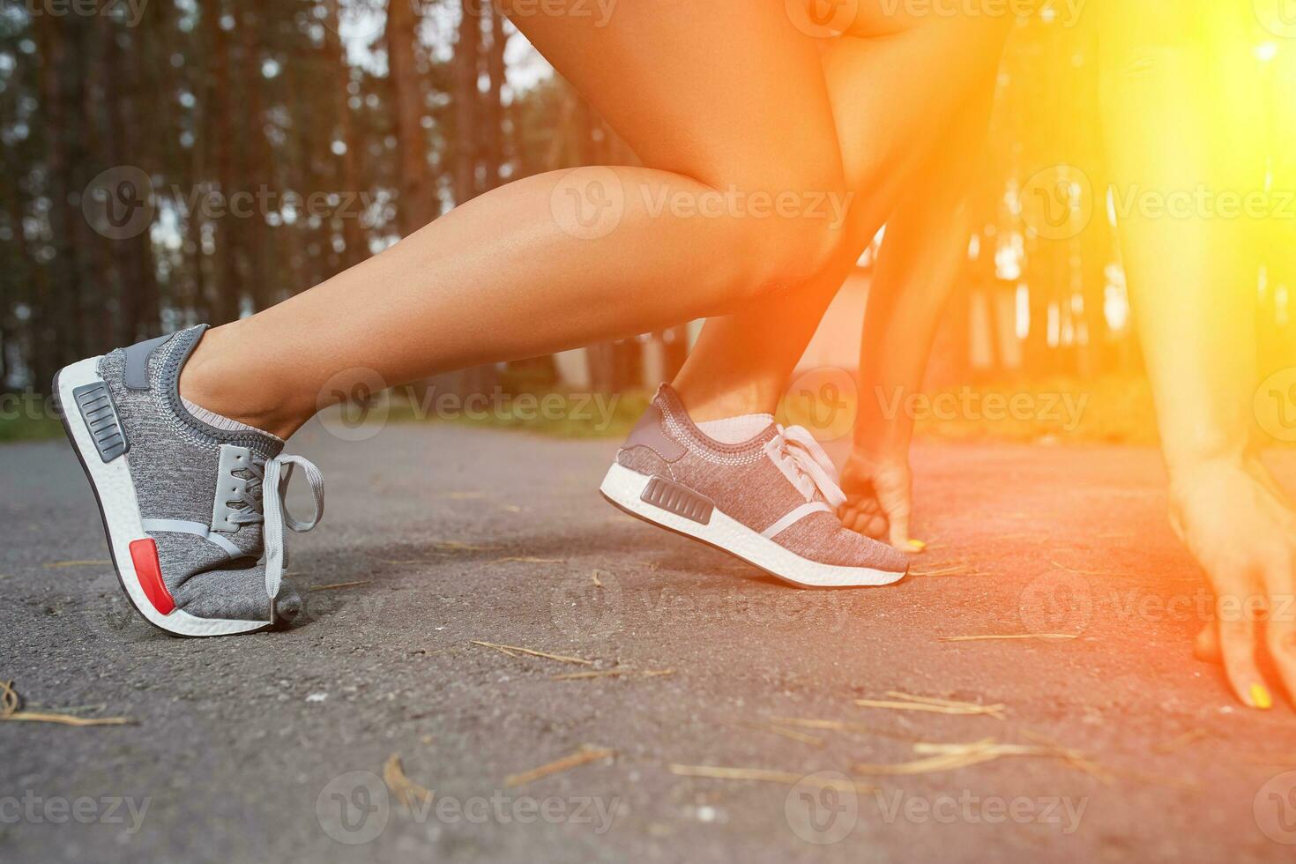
Query: As seen in the photo, which lies farther from the camera: the white shoe sole at (739, 538) or the surface at (693, 63)?
a. the surface at (693, 63)
b. the white shoe sole at (739, 538)
Result: b.
Query: Which of these is closer to the viewer: the surface at (869, 8) or the surface at (1201, 173)?
a. the surface at (869, 8)
b. the surface at (1201, 173)
Result: b.
Query: Tell me the distance from the viewpoint to the surface at (1164, 94).
a. 85.3 centimeters
b. 336.1 centimeters
c. 169.3 centimeters
Result: a.
Query: What distance is there between the surface at (1201, 173) and the white shoe sole at (739, 538)?
a. 43.2 centimeters
b. 9.3 centimeters
c. 20.0 centimeters
Result: a.
